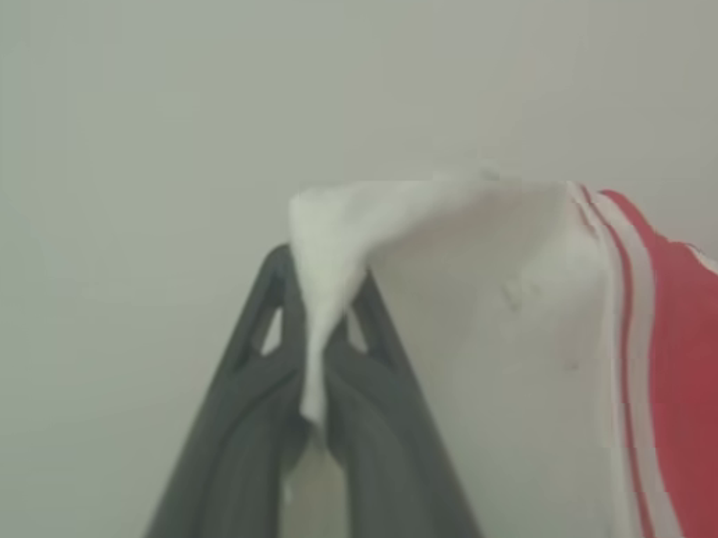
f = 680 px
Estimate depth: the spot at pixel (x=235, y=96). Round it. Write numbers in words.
twenty-six centimetres

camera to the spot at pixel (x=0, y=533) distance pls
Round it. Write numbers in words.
twenty-nine centimetres

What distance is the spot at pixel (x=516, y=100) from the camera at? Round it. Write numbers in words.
twenty-eight centimetres

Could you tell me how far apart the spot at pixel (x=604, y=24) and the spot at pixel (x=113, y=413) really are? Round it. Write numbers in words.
twenty-six centimetres

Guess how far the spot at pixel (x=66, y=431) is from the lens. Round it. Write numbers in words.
twenty-eight centimetres

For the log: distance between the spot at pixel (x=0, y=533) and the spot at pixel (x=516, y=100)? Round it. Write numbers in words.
twenty-eight centimetres

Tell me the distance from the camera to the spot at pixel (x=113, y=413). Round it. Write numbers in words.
twenty-eight centimetres

